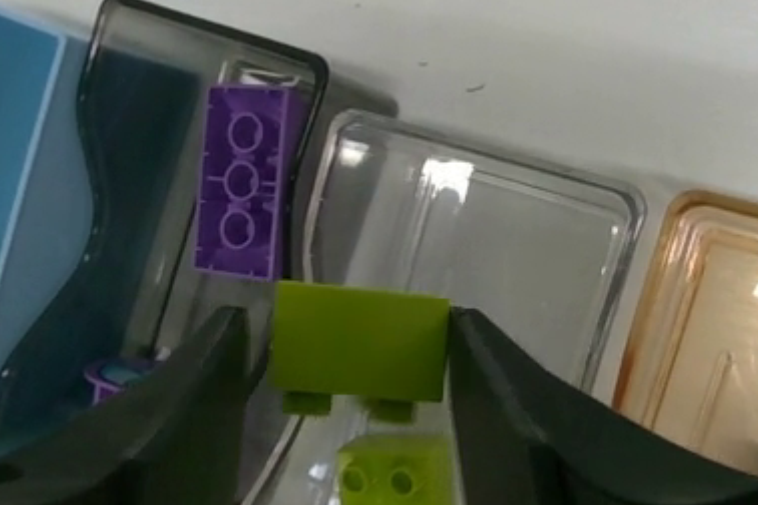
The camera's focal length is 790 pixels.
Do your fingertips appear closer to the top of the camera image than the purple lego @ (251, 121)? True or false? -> False.
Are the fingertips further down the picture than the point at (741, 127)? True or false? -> True.
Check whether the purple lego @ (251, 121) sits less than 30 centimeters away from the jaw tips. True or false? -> True.
